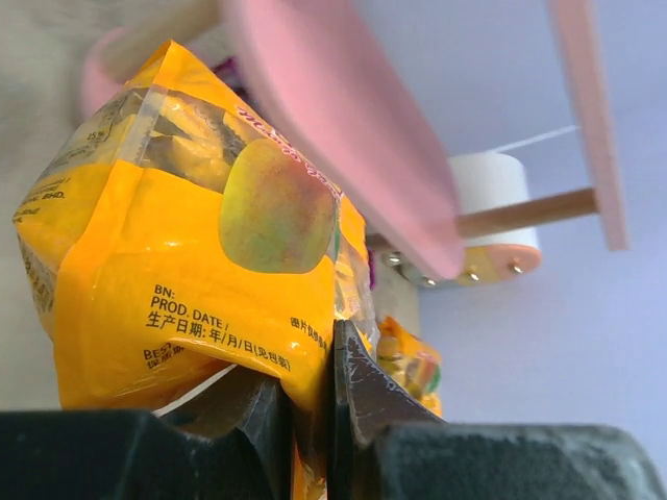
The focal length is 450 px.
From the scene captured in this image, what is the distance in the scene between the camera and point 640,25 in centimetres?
62.8

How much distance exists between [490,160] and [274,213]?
0.690m

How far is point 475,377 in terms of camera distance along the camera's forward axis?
828mm

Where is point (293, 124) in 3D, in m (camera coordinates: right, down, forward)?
(-0.025, -0.079, 0.284)

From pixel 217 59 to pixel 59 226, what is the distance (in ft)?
1.569

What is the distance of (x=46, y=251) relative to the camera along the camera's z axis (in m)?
0.090

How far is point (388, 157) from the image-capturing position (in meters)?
0.399

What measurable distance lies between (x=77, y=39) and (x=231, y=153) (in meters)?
0.353

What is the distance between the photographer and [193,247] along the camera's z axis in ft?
0.332

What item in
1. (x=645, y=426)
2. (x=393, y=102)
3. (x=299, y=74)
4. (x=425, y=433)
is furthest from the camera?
(x=645, y=426)

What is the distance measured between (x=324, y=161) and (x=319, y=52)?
86mm

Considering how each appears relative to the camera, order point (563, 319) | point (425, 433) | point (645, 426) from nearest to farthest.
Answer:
point (425, 433) → point (645, 426) → point (563, 319)

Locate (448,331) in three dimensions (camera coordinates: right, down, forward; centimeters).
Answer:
(22.8, 16.2, 88.0)

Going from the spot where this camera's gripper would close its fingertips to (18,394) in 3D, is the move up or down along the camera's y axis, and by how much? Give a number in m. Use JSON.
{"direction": "down", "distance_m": 0.069}

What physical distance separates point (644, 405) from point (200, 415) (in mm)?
821

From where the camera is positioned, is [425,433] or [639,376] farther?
[639,376]

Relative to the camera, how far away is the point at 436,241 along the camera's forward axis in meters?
0.468

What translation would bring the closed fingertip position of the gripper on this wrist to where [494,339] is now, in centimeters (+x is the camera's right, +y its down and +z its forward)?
(30.7, 14.0, 68.2)

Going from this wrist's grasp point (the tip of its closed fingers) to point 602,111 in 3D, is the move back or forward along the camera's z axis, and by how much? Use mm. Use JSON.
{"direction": "forward", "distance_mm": 99}

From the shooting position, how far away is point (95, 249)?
8.8 centimetres

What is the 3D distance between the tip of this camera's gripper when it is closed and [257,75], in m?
0.180

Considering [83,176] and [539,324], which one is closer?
[83,176]

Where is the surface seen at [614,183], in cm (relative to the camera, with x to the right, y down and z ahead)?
(19.2, -4.5, 30.2)

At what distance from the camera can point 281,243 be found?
120mm

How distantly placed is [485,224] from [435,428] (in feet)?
1.689

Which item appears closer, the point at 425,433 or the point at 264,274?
the point at 425,433

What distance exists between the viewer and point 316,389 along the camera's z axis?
0.109 meters
